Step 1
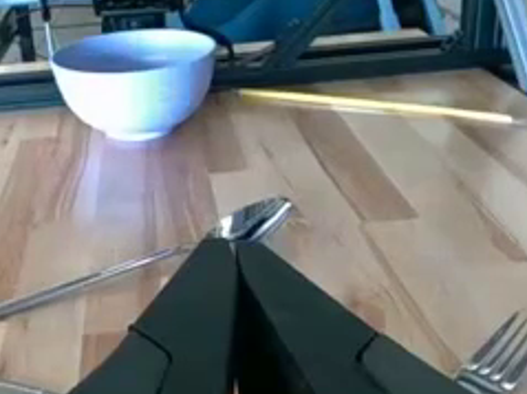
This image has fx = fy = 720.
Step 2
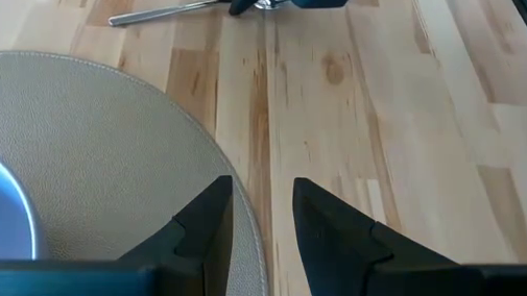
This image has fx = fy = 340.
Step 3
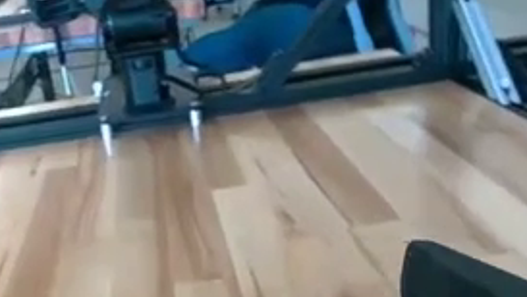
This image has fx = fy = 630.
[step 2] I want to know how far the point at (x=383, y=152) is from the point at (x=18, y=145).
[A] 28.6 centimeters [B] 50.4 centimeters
A
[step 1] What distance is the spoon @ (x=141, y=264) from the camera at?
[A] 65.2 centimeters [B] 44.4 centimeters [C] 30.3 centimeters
B
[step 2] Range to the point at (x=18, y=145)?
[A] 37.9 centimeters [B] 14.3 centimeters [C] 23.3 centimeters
C
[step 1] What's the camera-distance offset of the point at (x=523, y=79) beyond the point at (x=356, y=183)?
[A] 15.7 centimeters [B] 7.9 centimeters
A
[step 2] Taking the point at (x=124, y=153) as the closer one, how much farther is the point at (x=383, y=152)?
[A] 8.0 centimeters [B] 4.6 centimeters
B
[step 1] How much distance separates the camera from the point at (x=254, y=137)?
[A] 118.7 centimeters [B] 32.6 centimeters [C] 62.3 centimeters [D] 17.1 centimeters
C
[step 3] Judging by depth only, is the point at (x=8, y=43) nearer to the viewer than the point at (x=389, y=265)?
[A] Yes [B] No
B
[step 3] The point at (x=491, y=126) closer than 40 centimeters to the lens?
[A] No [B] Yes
A
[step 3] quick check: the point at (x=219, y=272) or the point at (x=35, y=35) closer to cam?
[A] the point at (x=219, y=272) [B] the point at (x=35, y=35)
A
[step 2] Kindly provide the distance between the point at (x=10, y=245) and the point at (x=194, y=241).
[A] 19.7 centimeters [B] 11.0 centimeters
A
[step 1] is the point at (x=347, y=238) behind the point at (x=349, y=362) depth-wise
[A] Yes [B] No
A
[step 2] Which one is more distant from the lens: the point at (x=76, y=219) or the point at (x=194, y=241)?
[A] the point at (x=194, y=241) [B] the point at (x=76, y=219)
B
